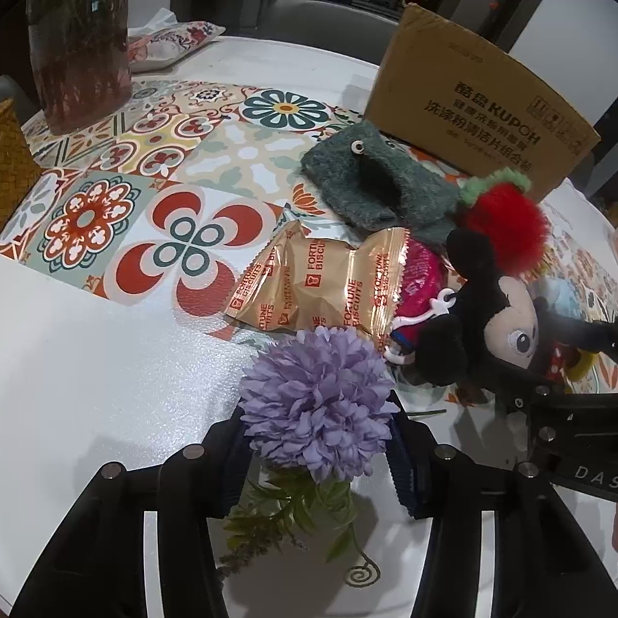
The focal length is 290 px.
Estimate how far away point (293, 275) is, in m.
0.131
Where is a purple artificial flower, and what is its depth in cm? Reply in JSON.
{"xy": [317, 410], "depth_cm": 8.9}
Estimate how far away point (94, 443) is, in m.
0.108
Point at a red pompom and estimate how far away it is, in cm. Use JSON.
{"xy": [516, 226], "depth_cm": 17.0}
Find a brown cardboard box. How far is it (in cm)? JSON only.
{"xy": [447, 91], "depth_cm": 18.9}
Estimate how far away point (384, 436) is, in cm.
9.1
